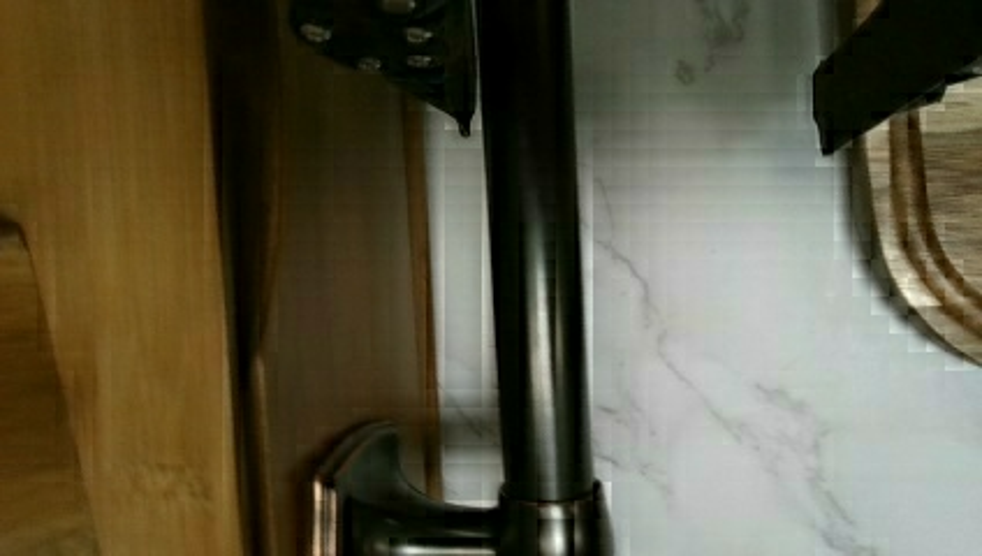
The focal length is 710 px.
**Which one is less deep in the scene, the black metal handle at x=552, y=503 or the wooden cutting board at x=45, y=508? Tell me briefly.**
Pretty sure it's the wooden cutting board.

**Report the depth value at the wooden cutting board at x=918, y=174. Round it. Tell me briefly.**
Roughly 0.20 m.

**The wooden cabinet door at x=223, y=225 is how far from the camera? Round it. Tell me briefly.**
Estimated at 0.13 m.

